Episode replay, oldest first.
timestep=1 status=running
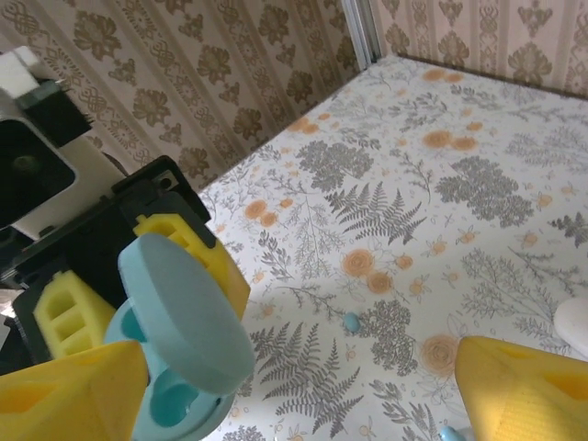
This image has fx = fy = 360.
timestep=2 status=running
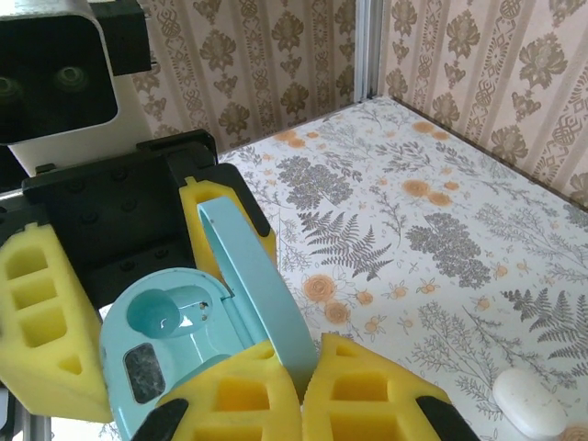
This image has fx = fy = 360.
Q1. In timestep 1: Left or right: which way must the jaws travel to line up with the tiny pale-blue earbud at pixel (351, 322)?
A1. right

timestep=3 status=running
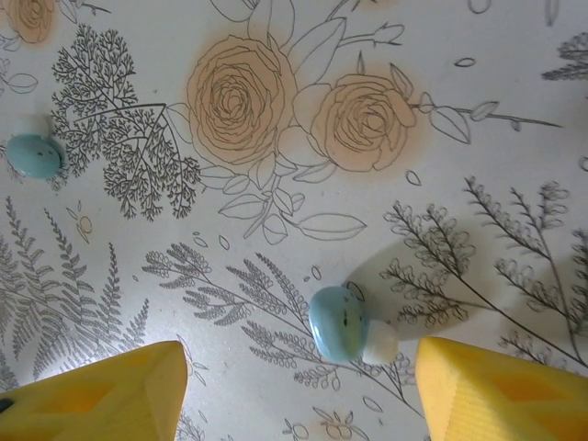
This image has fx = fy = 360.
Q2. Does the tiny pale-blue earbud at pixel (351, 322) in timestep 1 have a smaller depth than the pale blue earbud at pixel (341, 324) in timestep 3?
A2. No

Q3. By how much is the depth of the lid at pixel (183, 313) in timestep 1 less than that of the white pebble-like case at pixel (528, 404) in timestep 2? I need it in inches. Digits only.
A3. 8.7

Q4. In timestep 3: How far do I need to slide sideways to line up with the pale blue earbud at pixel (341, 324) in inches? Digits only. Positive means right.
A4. +0.4

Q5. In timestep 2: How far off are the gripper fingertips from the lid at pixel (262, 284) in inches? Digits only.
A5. 1.2

